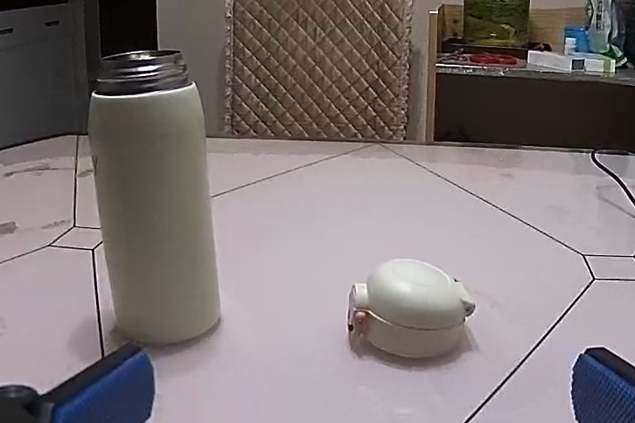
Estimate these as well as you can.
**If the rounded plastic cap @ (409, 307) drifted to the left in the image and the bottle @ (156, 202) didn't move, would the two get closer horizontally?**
yes

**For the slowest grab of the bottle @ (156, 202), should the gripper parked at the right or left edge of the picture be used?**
right

